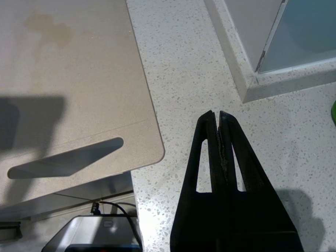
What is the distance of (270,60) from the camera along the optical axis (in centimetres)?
26.9

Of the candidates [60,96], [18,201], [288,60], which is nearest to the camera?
[288,60]

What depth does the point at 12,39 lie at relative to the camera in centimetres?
41.5

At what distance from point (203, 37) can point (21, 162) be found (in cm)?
31.9

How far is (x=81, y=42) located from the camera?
39.8 centimetres

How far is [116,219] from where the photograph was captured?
1.057 metres

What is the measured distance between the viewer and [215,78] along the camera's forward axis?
34.8 cm

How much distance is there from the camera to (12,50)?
407 millimetres

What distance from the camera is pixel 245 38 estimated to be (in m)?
0.295

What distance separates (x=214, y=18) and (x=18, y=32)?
324 mm

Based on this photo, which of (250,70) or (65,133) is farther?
(65,133)

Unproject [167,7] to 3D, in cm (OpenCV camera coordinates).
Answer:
(0.0, -20.4, 40.8)

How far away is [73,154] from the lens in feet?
1.103

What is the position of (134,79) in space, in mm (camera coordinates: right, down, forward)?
(-49, -70, 364)

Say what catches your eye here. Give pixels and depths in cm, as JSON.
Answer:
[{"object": "cutting board", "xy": [58, 85], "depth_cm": 37.5}]

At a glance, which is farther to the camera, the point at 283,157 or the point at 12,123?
the point at 12,123

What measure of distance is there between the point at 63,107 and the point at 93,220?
33.63 inches

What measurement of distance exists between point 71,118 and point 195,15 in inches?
10.10
